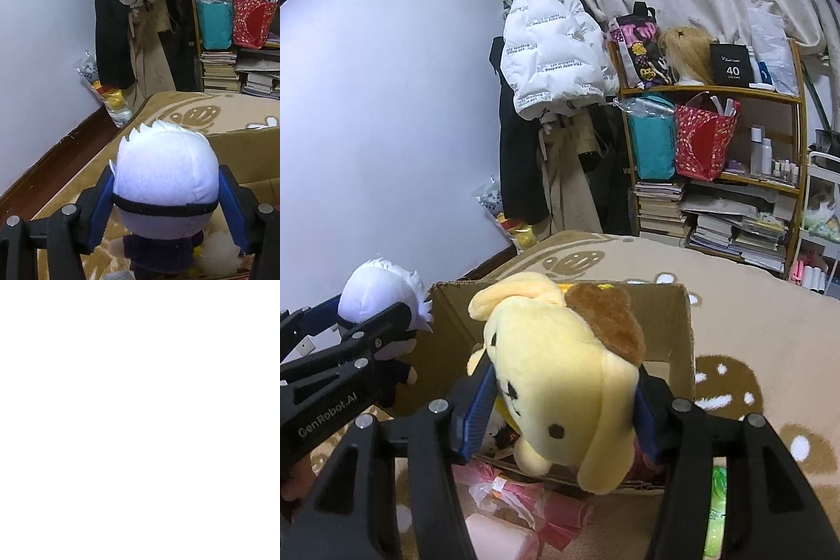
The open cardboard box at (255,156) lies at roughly 22.6 cm from the camera.
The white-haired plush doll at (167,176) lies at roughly 9.8 cm from the camera.
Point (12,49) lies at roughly 75.8 cm from the camera.
